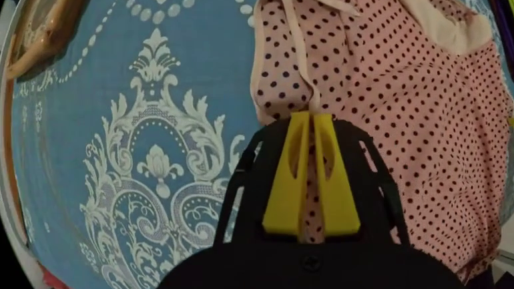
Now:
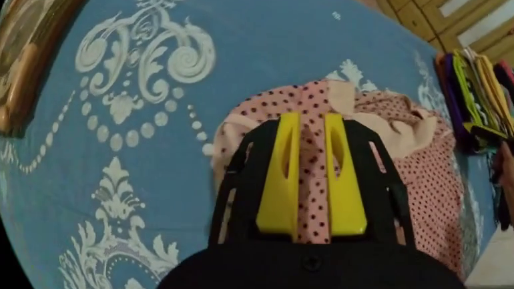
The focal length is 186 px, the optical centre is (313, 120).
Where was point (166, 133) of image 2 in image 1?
[205, 2]
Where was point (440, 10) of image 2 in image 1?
out of view
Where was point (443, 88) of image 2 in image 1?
[492, 5]
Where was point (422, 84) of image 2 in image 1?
out of view
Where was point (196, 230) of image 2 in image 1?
[228, 82]
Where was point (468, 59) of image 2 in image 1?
out of view
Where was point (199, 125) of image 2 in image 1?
out of view
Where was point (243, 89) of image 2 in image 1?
out of view
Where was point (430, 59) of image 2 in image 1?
out of view
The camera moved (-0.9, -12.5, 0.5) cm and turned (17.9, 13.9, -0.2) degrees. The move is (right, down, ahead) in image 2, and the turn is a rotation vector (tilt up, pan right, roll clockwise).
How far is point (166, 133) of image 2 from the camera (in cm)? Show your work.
Match in image 1: (205, 2)
Lens distortion: too large to triangulate
Depth ≈ 21.0 cm
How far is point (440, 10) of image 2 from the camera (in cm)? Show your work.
Match in image 1: out of view, so can't triangulate
Depth ≈ 157.1 cm
